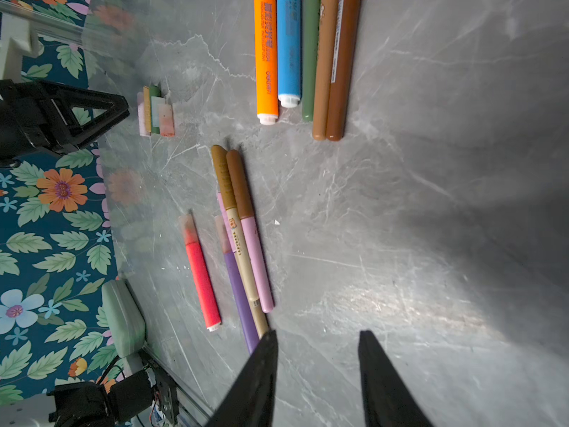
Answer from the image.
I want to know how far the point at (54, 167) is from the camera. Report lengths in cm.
69.5

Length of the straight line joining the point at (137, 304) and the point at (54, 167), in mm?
410

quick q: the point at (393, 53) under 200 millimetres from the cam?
yes

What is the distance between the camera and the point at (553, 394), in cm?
8.8

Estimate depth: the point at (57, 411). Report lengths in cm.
41.1

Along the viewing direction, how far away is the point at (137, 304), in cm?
58.7

